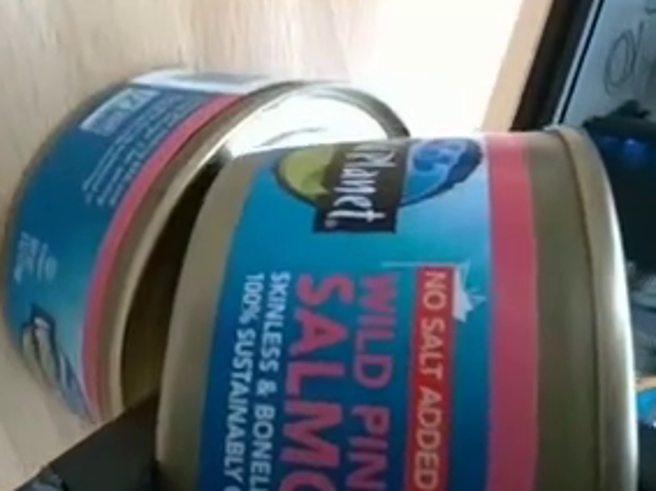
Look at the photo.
straight-line distance the spot at (x=86, y=364) to the blue salmon tin at (x=385, y=413) ... 0.069 meters
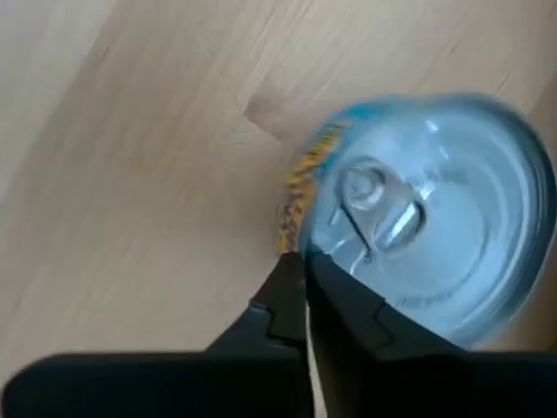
straight-line distance the spot at (x=236, y=43) to the blue tin at (x=429, y=221) ... 0.085 meters
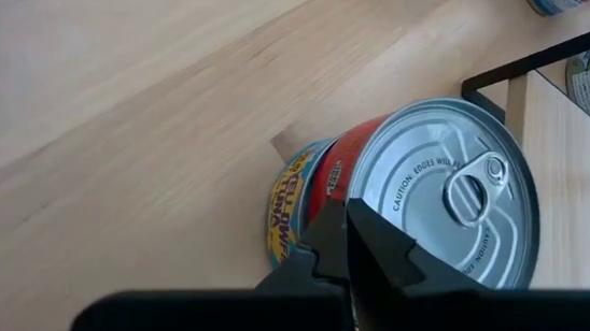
straight-line distance the blue-and-yellow tin at (x=285, y=204) to the red tin at (x=436, y=196) ... 0.057 meters
